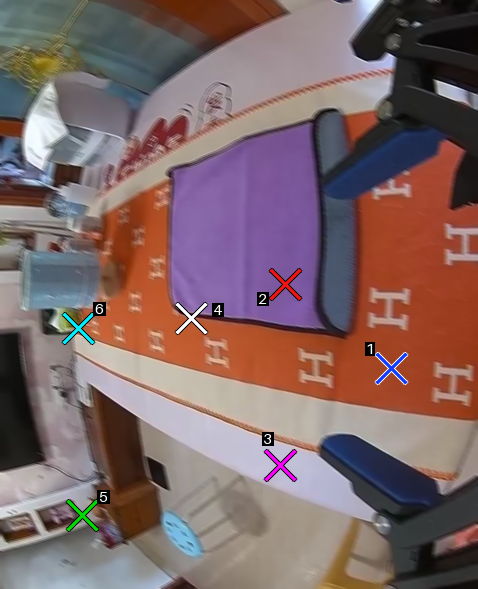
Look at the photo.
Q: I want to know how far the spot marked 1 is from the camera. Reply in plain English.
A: I'd say 279 mm.
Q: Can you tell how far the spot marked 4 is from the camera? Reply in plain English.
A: The spot marked 4 sits about 493 mm away.
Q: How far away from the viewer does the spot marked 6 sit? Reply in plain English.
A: Close to 897 mm.
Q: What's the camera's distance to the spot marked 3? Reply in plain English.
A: Roughly 369 mm from the viewpoint.
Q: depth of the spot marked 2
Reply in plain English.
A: Maybe 367 mm.
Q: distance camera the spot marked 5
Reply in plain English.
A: I'd say 1742 mm.
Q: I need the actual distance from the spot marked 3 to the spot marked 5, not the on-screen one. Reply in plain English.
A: About 2728 mm.
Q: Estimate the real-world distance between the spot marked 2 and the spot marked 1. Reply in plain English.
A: Roughly 170 mm in a straight line.
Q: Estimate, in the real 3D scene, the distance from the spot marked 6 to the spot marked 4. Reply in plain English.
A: They're about 641 mm apart.
